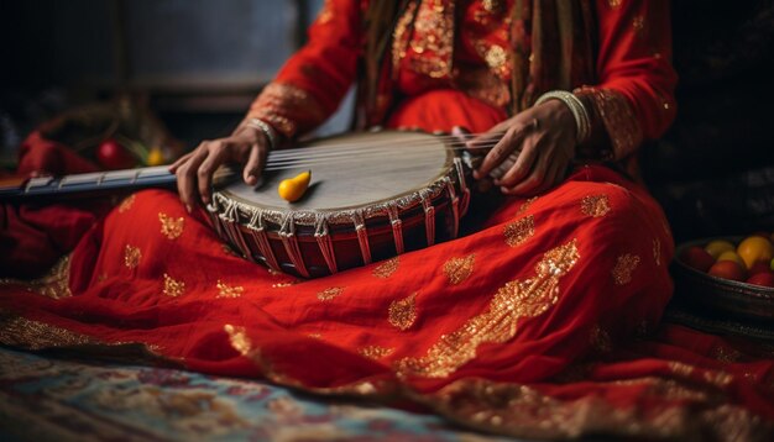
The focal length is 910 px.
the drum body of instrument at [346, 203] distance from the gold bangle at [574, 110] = 292 mm
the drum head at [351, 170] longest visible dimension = 268 mm
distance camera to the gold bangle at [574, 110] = 1060 mm
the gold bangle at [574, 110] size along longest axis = 67 mm
